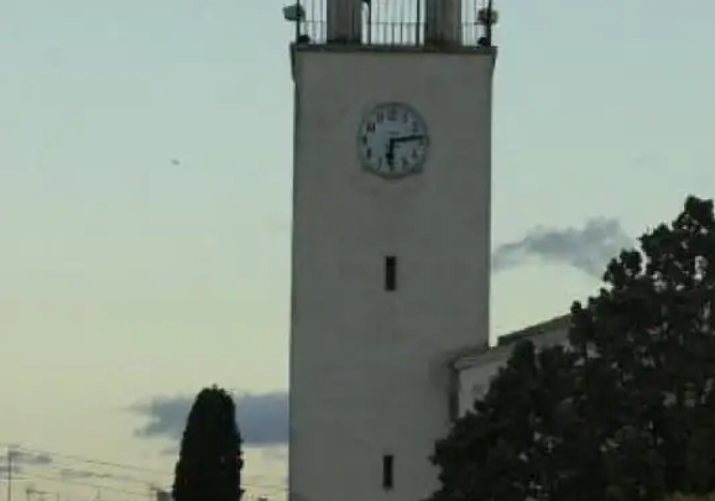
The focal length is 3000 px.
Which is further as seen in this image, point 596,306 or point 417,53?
point 417,53

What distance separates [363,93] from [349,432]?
276 inches

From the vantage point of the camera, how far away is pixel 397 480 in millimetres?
60762

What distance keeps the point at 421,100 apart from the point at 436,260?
3336mm

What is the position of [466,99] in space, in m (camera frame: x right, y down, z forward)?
(2.25, -3.11, 62.04)

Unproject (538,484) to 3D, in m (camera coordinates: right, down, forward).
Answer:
(3.09, 3.99, 51.25)

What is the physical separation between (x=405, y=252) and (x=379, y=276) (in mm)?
724

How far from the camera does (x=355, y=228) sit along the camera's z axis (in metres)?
61.5

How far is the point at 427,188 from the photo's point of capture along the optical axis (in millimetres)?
61948

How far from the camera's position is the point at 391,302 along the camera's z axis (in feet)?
201

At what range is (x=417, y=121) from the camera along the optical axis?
62.0 meters

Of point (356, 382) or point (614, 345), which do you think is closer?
point (614, 345)

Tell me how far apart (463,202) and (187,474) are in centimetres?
1002

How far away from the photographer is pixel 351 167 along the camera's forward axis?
61.9 metres

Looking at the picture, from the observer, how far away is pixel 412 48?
204 feet

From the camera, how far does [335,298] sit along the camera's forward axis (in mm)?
61292

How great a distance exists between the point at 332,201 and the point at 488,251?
3.36m

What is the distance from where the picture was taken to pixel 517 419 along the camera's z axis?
51.7 m

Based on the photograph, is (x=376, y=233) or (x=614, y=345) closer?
(x=614, y=345)

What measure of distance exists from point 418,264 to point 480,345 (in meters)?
2.11

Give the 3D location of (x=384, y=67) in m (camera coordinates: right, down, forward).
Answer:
(0.54, -3.77, 61.96)
